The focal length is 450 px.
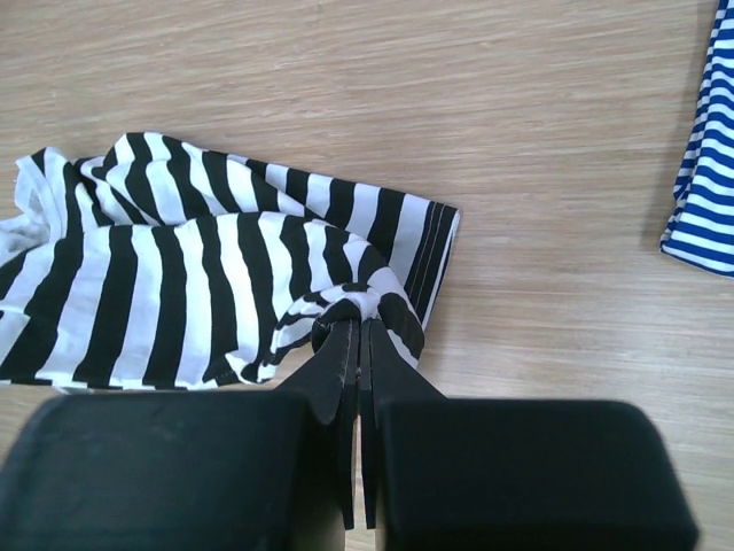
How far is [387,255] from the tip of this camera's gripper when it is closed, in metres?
0.163

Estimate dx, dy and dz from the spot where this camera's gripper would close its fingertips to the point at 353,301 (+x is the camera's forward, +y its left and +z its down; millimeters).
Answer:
(-3, 2, -9)

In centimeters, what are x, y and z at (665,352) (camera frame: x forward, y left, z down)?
(25.8, -17.3, 4.5)

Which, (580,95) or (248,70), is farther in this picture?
(248,70)

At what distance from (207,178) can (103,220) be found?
109mm

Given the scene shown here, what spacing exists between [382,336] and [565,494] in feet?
0.308

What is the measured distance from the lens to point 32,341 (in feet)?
1.058

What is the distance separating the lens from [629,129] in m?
0.264

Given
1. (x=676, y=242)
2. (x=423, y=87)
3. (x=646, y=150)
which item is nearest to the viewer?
(x=676, y=242)

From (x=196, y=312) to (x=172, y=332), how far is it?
0.024 meters

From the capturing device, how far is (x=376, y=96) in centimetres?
31.7

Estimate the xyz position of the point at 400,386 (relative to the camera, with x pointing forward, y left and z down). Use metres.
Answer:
(0.089, -0.006, 0.022)

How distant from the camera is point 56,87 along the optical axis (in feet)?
1.392

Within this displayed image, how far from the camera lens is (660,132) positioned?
25.9 cm

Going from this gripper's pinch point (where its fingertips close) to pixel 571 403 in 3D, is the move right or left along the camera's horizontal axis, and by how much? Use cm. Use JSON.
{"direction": "right", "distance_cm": 1.9}

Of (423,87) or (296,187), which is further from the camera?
(296,187)

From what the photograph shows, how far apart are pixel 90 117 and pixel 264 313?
0.273m

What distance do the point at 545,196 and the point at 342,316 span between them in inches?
7.63

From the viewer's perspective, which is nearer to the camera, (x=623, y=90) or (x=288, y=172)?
(x=623, y=90)

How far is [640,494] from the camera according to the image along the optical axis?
30 millimetres

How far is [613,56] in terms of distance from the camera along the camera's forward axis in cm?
26.7

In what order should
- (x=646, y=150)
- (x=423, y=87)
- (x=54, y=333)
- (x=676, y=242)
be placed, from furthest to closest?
(x=54, y=333) > (x=423, y=87) > (x=646, y=150) > (x=676, y=242)

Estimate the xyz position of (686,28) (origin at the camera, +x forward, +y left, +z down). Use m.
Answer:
(0.255, -0.182, -0.141)

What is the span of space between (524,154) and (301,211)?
15.3cm

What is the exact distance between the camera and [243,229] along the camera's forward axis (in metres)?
0.310

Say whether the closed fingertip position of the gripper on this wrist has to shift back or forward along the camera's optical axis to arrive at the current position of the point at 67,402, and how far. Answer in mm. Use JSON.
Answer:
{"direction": "back", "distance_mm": 115}

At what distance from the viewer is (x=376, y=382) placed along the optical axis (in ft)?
0.296
